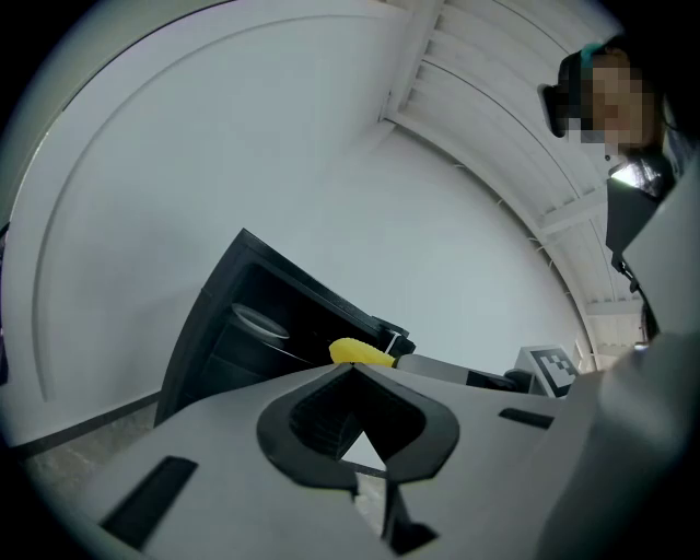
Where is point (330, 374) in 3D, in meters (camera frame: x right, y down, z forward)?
(-0.012, 0.058, 0.092)

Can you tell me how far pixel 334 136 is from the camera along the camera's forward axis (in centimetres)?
87.3

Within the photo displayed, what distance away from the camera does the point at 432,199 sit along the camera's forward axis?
1188 mm

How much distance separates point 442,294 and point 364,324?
95.2cm

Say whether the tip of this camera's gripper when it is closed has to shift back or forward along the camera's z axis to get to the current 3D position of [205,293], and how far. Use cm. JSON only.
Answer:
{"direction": "forward", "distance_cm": 8.3}

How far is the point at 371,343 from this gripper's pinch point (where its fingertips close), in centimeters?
28.3

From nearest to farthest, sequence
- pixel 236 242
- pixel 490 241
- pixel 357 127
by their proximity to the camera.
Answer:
pixel 236 242
pixel 357 127
pixel 490 241

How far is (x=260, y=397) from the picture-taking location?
6.0cm

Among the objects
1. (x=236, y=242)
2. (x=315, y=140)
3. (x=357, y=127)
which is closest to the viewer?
(x=236, y=242)

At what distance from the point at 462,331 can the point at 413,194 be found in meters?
1.11

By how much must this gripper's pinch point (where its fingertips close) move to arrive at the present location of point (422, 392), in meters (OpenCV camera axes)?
(0.027, 0.001, -0.043)

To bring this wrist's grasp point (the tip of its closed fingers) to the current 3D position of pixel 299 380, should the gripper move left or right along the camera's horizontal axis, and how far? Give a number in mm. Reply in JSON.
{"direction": "left", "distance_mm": 37}

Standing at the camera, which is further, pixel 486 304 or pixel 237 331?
pixel 486 304

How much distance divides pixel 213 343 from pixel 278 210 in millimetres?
745

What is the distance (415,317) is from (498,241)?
1179 millimetres

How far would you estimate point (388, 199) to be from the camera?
1125 mm

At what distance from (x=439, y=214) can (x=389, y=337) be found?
1.20 m

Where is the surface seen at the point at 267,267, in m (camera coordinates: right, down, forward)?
(-0.129, -0.019, 0.237)

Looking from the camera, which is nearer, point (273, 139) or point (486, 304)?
point (273, 139)

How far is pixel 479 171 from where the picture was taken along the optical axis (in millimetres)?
1205

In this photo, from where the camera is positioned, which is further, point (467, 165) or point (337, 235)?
point (467, 165)

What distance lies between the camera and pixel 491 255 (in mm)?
1199

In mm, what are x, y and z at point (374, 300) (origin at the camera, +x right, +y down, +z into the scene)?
(144, 125, 1002)

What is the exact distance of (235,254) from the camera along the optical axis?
21.2 centimetres

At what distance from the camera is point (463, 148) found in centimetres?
117.7

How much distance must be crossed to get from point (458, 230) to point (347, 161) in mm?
1047

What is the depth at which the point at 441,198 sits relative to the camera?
120.5 centimetres
